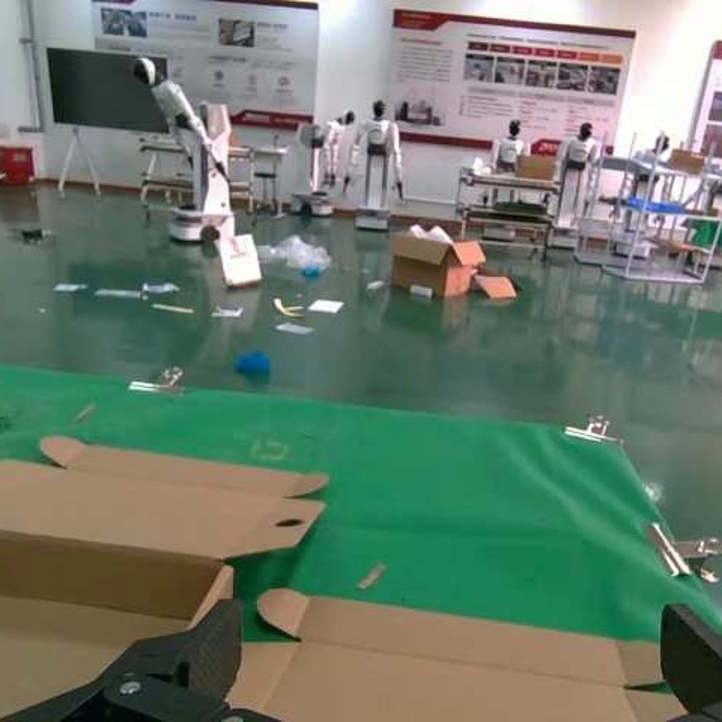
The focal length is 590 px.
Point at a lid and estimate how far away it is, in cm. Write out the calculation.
Pixel: (68, 452)
Endpoints: (41, 449), (320, 490)
Span in pixels = √((320 − 41)² + (490 − 449)²) = 282 px
True span ≈ 29.7 cm
Distance = focal length × true span / span in pixels = 590 × 29.7 / 282 = 62.1 cm
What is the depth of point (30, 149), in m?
6.275
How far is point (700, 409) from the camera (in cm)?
292.3
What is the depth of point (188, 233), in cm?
512.1
